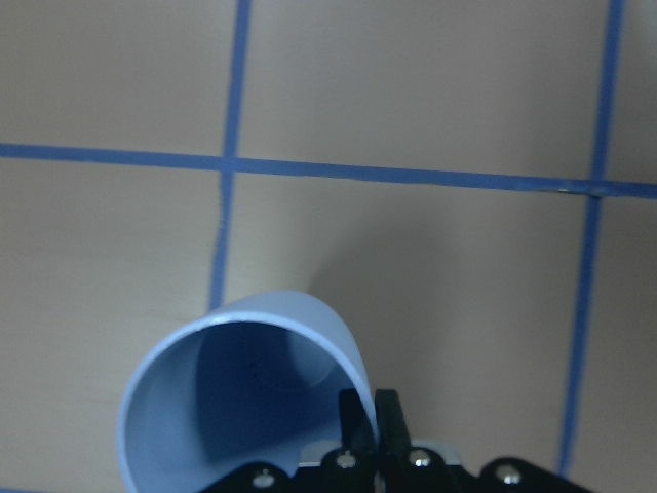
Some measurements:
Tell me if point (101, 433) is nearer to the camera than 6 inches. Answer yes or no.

No

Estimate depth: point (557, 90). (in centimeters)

Looks like 31.1 centimeters.

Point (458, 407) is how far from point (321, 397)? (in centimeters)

Approximately 11.5 centimeters.

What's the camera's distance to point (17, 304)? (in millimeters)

Its depth is about 327 millimeters.

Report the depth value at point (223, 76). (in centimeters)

Close to 32.1 centimeters.

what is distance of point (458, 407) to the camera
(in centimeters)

Its depth is about 31.3 centimeters.

